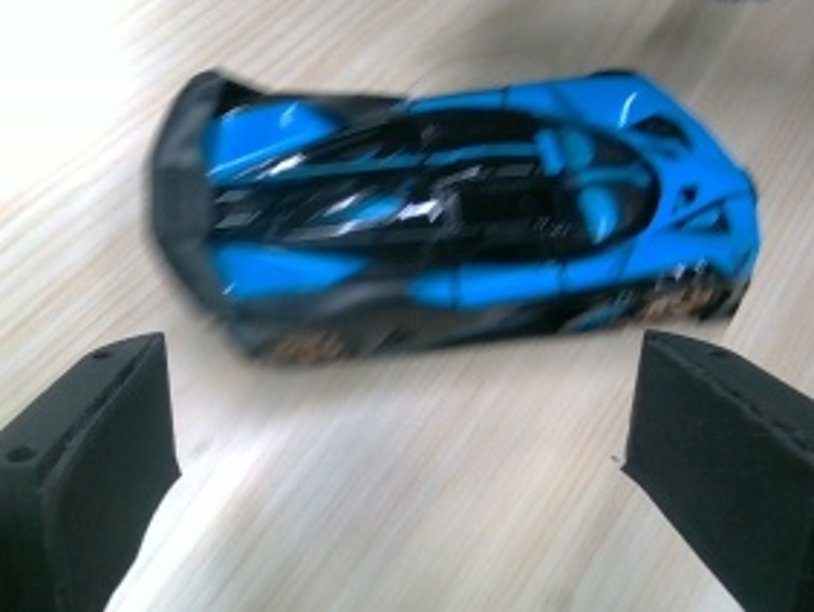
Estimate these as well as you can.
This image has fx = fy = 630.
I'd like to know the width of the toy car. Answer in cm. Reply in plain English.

The span of the toy car from edge to edge is 6.4 cm.

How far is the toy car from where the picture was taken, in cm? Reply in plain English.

Along the camera's viewing axis, the toy car is 14.2 cm out.

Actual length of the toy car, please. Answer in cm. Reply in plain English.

The longest visible dimension of the toy car is 14.4 cm.

